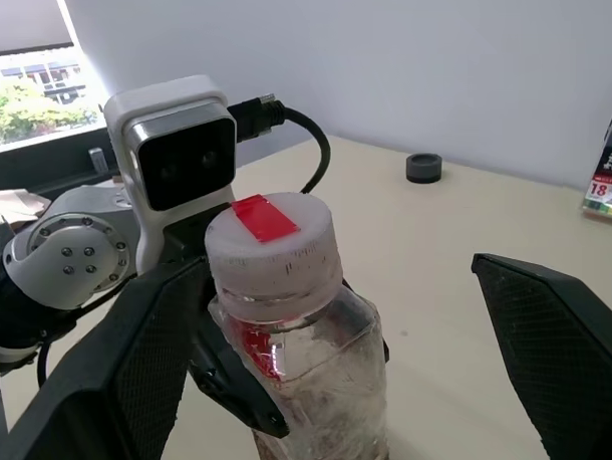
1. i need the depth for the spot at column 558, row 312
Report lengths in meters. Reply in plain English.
Looks like 0.071 metres.
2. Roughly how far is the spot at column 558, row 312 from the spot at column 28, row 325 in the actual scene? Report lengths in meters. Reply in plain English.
It's about 0.285 metres.
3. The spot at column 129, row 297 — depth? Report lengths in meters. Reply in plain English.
Roughly 0.073 metres.
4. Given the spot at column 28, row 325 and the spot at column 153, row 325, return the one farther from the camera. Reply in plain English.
The spot at column 28, row 325 is further away.
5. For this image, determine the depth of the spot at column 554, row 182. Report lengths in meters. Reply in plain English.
About 0.638 metres.
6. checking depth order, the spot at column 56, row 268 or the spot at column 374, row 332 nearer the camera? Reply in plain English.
Closer: the spot at column 374, row 332
